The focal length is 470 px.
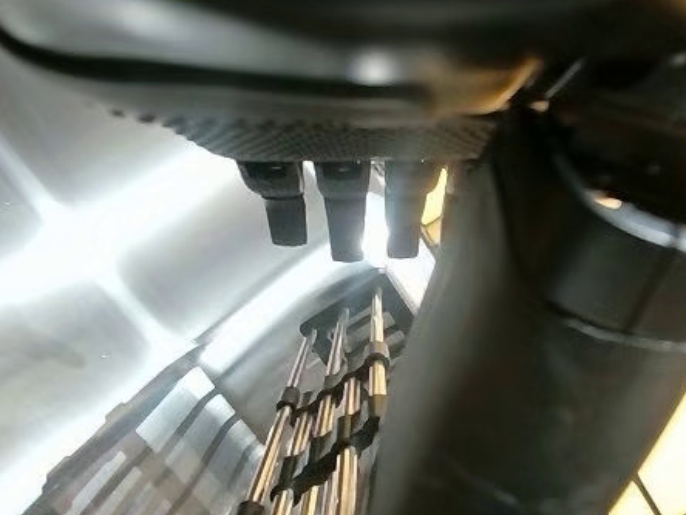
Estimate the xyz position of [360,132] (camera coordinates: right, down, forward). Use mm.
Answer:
(3, -19, 75)

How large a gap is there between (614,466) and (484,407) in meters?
0.02

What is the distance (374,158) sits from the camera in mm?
84

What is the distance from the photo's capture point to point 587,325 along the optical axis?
4.7 centimetres

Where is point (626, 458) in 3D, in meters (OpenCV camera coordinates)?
(0.035, 0.025, 0.054)

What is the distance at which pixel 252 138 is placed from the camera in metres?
0.08

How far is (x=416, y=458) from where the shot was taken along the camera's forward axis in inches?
2.57

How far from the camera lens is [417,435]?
0.06 meters

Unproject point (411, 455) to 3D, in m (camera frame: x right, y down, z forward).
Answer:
(0.010, 0.029, 0.066)

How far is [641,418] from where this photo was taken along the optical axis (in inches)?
2.00

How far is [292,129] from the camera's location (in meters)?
0.07

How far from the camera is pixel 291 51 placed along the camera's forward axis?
0.177ft

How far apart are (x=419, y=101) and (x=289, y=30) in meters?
0.02

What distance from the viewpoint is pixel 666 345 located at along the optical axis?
46 mm

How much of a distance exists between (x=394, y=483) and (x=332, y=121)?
0.06m

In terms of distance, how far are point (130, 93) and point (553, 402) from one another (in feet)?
0.21

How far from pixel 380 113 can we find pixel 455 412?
40 mm
